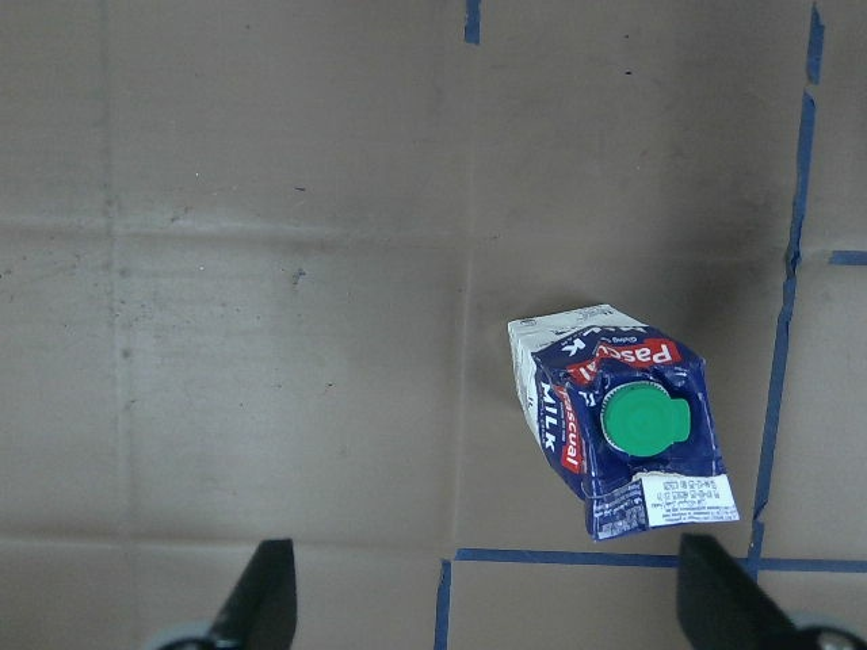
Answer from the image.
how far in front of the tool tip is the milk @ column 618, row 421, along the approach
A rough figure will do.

About 11 centimeters

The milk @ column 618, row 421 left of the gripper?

No

